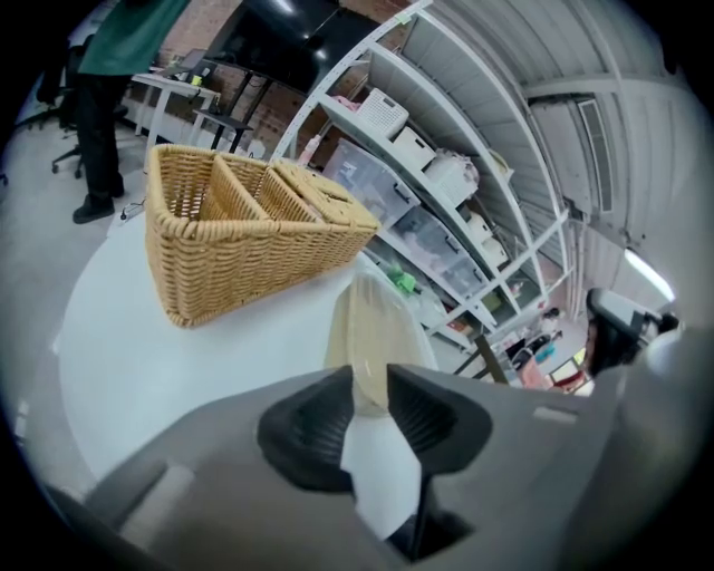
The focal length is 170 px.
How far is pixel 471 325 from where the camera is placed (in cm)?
221.0

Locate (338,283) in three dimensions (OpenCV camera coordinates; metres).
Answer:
(-0.040, -0.001, 0.263)

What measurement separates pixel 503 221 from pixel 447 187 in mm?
915

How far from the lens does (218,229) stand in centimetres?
6.4

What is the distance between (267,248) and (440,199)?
1095 millimetres

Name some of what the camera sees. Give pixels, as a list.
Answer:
- beige tray (368, 322)

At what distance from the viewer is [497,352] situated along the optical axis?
30.28 inches

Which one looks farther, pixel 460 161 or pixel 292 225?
pixel 460 161

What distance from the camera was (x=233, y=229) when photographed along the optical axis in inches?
2.80

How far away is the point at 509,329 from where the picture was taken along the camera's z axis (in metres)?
2.04

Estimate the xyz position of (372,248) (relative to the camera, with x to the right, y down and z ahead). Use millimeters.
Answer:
(53, -250, 1133)

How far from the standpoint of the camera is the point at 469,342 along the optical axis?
2.22 m

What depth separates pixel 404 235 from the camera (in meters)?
1.32

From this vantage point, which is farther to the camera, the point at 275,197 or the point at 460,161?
the point at 460,161

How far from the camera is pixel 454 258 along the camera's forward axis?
1157 mm

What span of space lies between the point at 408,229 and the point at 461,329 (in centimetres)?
169.1

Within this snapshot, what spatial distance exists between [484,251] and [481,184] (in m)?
0.57

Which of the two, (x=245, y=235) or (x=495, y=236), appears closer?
(x=245, y=235)
